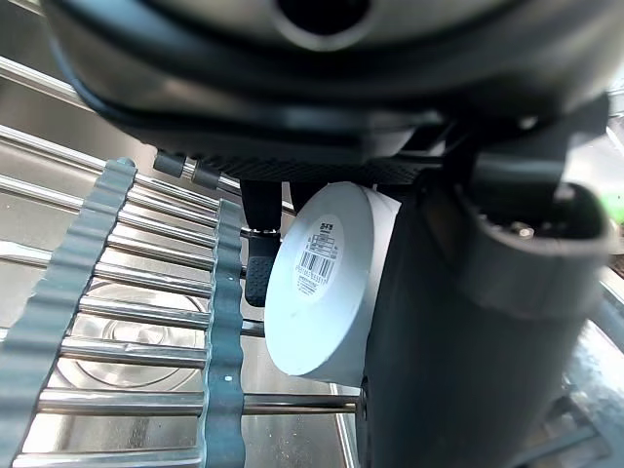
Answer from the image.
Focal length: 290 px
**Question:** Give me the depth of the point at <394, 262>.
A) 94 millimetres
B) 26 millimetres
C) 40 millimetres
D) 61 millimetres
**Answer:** D)

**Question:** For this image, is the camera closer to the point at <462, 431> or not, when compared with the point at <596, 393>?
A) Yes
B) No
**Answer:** A)

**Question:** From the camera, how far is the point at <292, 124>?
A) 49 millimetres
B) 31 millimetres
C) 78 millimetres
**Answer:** A)

